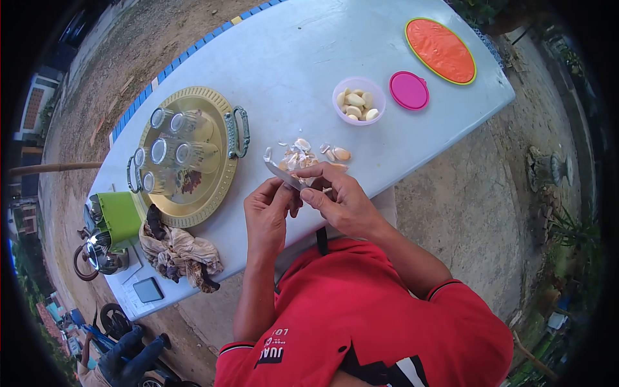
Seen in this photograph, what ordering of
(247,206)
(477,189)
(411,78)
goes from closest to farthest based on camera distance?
(247,206)
(411,78)
(477,189)

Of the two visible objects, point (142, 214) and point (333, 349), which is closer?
point (333, 349)

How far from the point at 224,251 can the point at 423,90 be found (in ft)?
1.917

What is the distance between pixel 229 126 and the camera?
35.0cm

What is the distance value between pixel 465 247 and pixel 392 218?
37.44 inches

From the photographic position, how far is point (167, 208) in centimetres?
40.7

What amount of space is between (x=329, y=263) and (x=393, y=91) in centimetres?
39.1

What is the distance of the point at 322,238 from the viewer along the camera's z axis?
1.519 ft

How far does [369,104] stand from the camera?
0.347 meters

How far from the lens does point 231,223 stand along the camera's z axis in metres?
0.401

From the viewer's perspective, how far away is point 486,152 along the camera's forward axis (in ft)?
3.143

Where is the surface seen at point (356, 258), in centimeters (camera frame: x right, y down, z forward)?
(9.6, 12.8, 40.7)

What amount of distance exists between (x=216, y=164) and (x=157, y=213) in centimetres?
20.5

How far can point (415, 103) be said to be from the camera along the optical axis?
0.350 m

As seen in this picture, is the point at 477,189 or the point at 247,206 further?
the point at 477,189

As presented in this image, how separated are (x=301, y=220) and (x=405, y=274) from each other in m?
0.230

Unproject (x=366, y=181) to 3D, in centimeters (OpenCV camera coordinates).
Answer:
(10.6, -3.5, 38.1)

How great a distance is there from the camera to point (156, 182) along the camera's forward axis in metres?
0.400

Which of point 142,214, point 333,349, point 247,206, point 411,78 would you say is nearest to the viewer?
point 333,349

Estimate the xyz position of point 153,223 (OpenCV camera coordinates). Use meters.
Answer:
(-0.384, 0.059, 0.362)

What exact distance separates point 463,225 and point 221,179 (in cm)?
132.7

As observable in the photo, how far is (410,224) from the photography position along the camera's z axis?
1.029m

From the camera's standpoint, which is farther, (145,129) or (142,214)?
(142,214)
